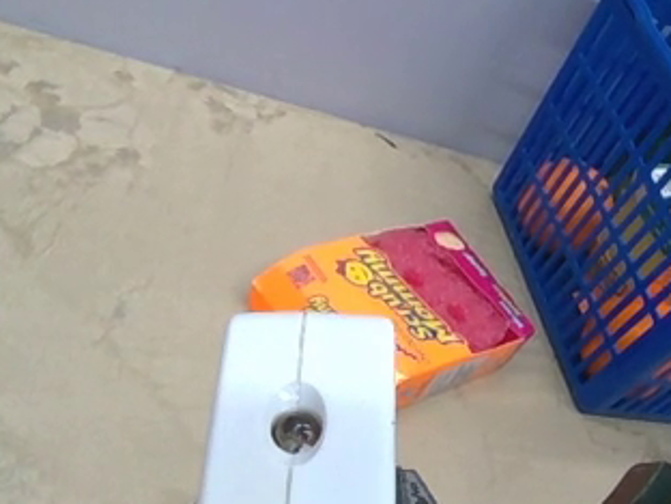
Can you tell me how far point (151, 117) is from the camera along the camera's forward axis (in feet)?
1.929

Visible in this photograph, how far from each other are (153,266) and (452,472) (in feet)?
0.705

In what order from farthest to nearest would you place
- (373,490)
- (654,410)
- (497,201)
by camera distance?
(497,201), (654,410), (373,490)

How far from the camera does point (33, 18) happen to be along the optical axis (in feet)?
1.930

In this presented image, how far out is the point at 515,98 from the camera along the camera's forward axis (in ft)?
2.363

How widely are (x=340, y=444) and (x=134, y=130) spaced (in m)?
0.516

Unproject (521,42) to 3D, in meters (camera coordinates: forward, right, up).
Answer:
(0.678, 0.148, 0.164)

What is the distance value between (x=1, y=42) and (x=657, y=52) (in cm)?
41.9

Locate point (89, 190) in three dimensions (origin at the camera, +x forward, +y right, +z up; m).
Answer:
(0.514, -0.146, 0.035)

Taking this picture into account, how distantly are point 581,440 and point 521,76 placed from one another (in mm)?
307

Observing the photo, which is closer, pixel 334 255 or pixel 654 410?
pixel 334 255

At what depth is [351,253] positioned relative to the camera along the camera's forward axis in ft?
1.703

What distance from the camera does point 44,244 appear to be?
1.543 feet

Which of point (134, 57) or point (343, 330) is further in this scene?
point (134, 57)

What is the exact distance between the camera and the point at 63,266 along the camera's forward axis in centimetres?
46.6

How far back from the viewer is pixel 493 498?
1.611 feet

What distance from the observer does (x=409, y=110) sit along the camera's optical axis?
27.90 inches

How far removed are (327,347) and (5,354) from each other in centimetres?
36.3

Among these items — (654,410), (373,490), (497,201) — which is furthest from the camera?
(497,201)

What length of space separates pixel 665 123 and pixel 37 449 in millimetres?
415

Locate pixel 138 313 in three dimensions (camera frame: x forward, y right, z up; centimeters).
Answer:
(46.6, -10.8, -3.4)

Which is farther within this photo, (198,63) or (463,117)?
(463,117)

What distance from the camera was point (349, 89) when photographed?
68.0 cm
